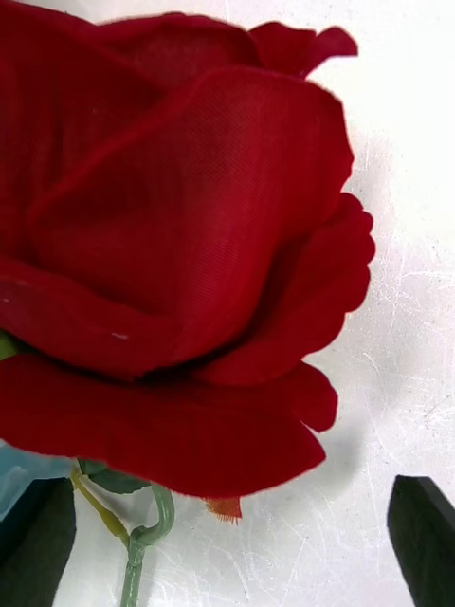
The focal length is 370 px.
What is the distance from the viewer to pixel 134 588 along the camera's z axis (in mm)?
135

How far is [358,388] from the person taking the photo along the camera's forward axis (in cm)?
11.2

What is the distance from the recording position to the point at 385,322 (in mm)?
107

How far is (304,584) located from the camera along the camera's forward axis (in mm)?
132

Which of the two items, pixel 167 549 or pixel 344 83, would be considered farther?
pixel 167 549

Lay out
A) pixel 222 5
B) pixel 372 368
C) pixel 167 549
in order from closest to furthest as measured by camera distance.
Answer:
pixel 222 5
pixel 372 368
pixel 167 549

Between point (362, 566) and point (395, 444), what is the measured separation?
0.163 feet

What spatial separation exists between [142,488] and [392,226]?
0.113 m

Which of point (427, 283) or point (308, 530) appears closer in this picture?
point (427, 283)

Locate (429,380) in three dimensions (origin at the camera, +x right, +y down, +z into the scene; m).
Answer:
(0.062, 0.023, 0.111)

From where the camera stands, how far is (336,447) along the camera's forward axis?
0.386 feet

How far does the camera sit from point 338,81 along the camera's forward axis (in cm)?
9.2

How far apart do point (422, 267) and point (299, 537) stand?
0.321 feet

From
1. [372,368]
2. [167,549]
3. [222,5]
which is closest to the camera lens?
[222,5]

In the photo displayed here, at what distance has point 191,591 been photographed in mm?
135

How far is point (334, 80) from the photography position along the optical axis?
0.092m

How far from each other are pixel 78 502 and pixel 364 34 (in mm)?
162

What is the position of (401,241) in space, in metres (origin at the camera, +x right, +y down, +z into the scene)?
(0.049, -0.017, 0.101)

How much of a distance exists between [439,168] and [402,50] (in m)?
0.030

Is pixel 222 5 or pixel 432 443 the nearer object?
pixel 222 5

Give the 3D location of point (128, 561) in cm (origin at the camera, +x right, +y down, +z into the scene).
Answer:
(-3.4, 9.2, 13.2)

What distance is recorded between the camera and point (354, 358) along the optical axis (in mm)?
110
